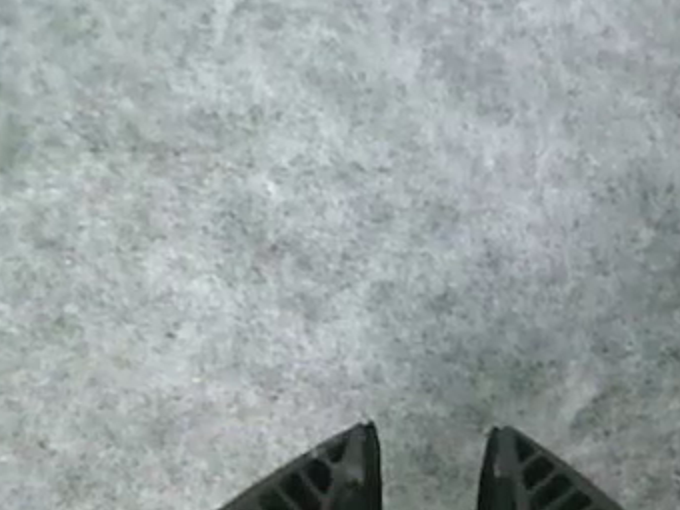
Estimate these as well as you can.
- Please tell me the depth of point (x=159, y=275) as seen from the camera. In inches, please.
- 6.3 inches
- Could you tell me how far apart point (x=161, y=293) and point (x=193, y=371) really are (inches)?
- 0.6 inches
- How far is point (x=15, y=383) from me, looking through this camera (inches)?
- 6.2 inches
- How far is point (x=193, y=371) from me, looking through this camera (inches)?
- 6.1 inches
- how far between point (x=159, y=275) and point (x=51, y=161)
In inches, please.
- 1.1 inches
- distance camera point (x=51, y=161)
In inches, please.
- 6.5 inches
- Work out how far point (x=363, y=219) is from point (x=15, y=383). In inches, please.
- 2.5 inches
